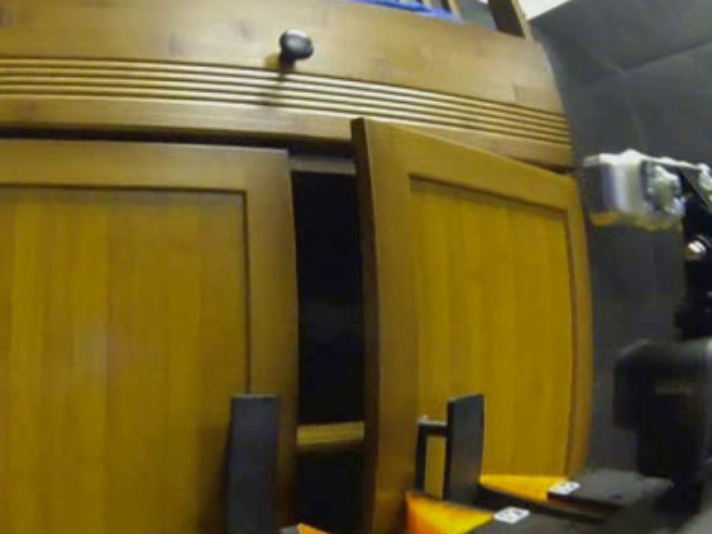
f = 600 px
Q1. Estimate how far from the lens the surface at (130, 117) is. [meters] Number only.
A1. 0.356

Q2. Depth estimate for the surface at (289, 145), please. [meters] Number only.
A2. 0.414

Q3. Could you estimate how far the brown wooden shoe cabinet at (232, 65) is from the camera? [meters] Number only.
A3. 0.399

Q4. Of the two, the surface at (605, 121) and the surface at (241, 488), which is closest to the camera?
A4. surface at (241, 488)

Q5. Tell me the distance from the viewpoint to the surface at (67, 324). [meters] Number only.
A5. 0.327

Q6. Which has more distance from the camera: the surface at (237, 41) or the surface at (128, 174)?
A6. surface at (237, 41)

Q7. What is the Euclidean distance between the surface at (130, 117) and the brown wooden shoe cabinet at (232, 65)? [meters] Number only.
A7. 0.091

